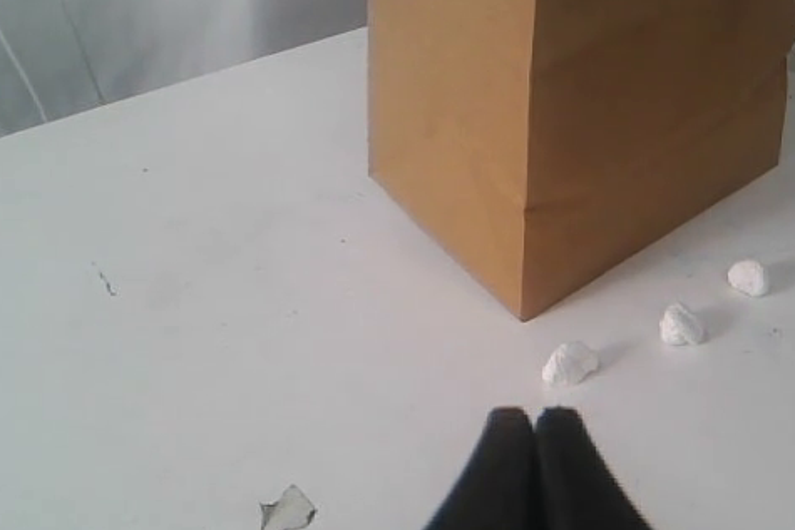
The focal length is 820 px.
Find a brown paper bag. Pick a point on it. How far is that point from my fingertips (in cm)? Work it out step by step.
Where the fingertips would meet: at (533, 467), depth ≈ 12.0 cm
Brown paper bag: at (581, 42), depth ≈ 32.0 cm
Forward = object depth - fingertip depth = 32.0 - 12.0 = 20.0 cm
Right of the fingertips ≈ 2.2 cm
Down from the fingertips ≈ -11.2 cm
Distance = √(forward² + right² + down²) = √(20.0² + 2.2² + (-11.2)²) = 23.0 cm
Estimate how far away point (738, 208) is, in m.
0.47
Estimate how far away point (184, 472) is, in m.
0.34
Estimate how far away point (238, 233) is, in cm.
49.2
